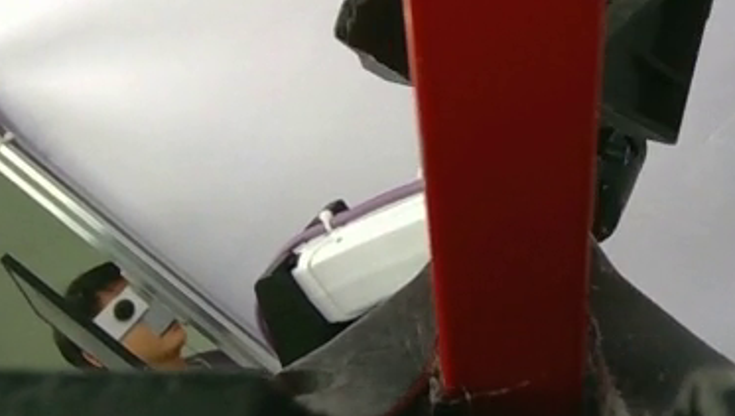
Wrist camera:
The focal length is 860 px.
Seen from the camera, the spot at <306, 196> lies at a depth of ninety-seven centimetres.
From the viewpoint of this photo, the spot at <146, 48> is ninety-six centimetres away.
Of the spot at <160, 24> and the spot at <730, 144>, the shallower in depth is the spot at <730, 144>.
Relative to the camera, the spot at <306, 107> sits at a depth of ninety-three centimetres.
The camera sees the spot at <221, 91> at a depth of ninety-six centimetres.
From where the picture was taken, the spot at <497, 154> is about seven centimetres away.
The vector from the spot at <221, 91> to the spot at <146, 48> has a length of nine centimetres.
